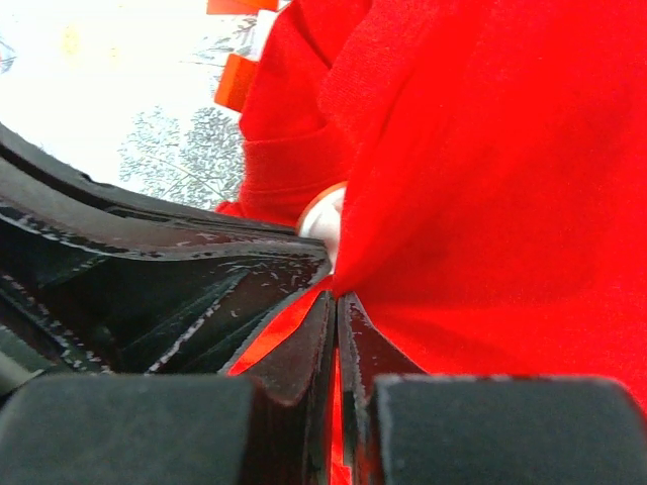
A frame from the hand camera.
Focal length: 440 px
How far are the gripper fingertips from the orange block at <239, 73>?

124 mm

